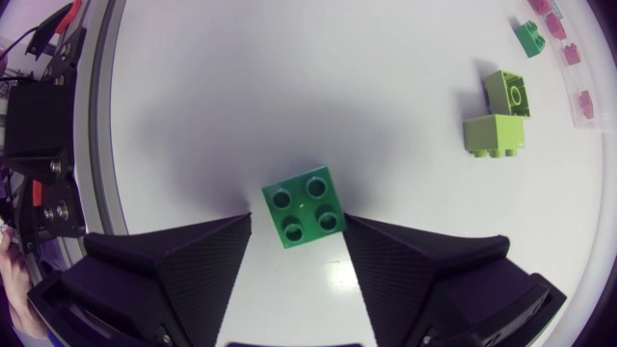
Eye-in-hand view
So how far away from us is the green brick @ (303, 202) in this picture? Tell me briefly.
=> Close to 9.9 cm.
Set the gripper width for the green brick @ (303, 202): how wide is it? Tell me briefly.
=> About 3.1 cm.
